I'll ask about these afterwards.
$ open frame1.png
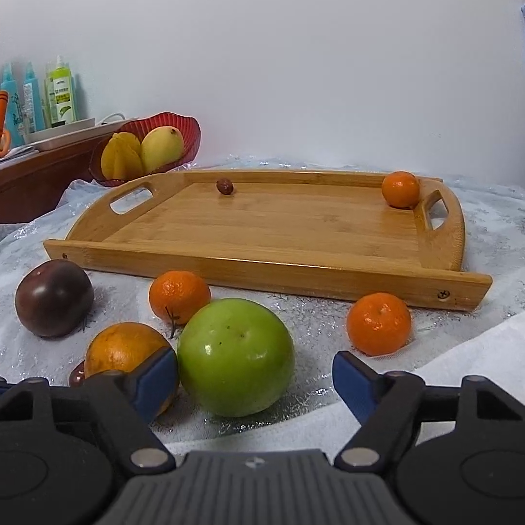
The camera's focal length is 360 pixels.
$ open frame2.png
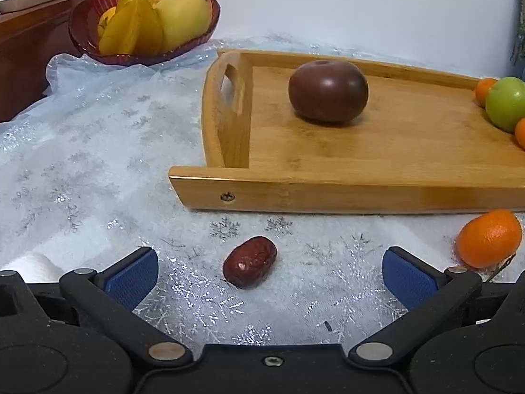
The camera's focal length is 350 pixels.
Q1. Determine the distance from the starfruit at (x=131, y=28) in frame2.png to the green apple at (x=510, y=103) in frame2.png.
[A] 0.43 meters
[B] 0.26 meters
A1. A

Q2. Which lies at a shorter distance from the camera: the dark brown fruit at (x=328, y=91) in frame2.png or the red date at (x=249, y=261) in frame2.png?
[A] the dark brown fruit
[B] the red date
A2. B

